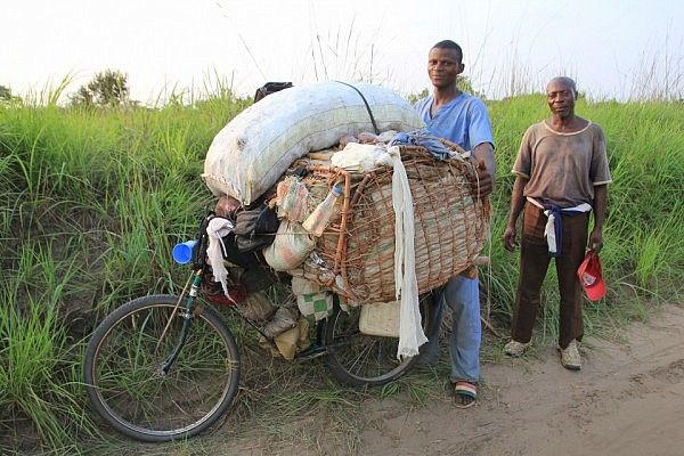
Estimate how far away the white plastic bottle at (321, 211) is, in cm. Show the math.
Opposite edges: (342, 187), (305, 231)
Physical size: about 23.7 cm
Size in pixels = sqrt((342 - 305)^2 + (231 - 187)^2) = 57 px
Focal length: about 550 px
Depth = focal length * physical size / size in pixels = 550 * 23.7 / 57 = 228.7 cm
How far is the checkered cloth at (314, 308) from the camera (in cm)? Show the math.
Opposite edges: (297, 306), (333, 306)
Physical size: about 17.6 cm
Size in pixels = 333 - 297 = 36 px
Depth = focal length * physical size / size in pixels = 550 * 17.6 / 36 = 268.9 cm
